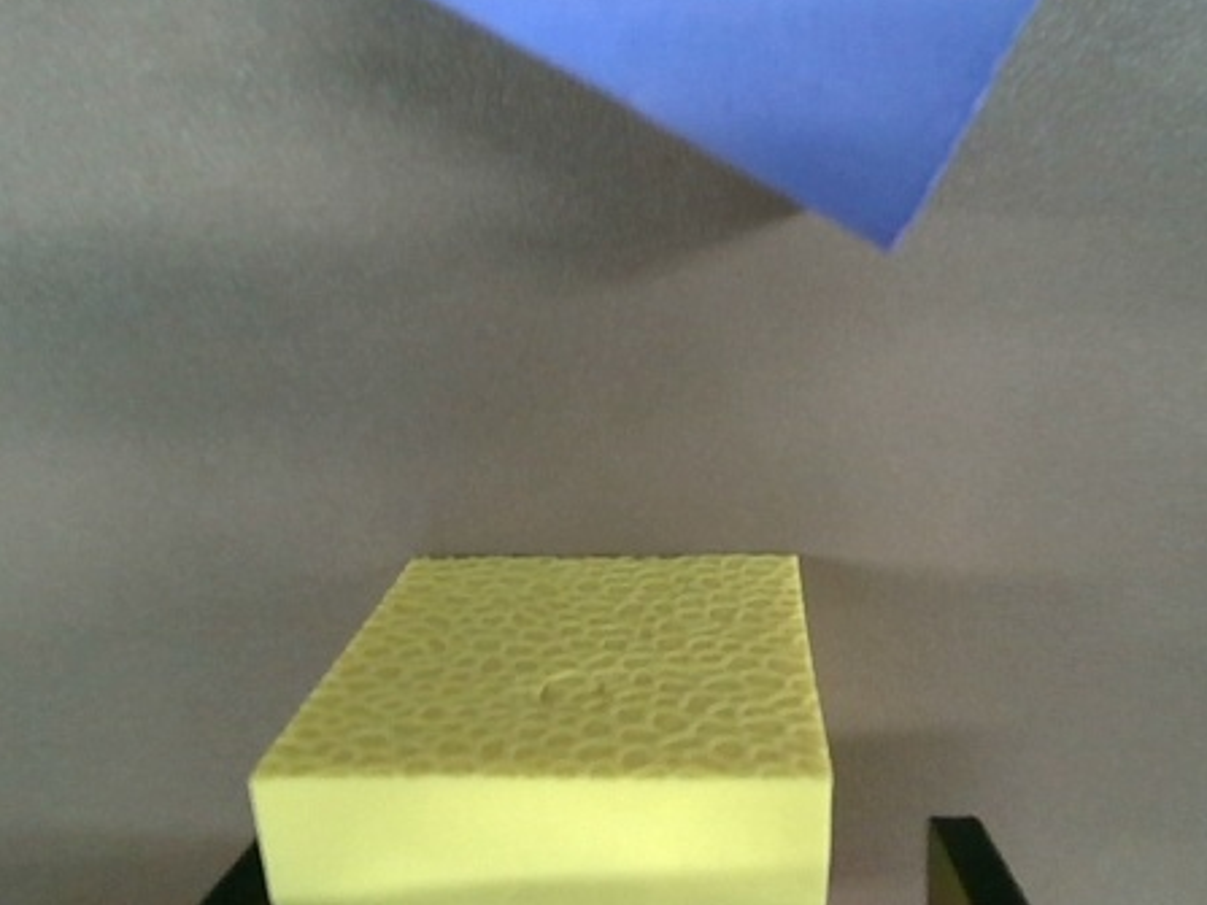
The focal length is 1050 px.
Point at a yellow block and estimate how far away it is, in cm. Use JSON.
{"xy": [546, 800], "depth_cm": 10.5}
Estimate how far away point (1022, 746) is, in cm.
17.0
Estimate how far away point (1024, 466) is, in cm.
15.6
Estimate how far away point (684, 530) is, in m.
0.159
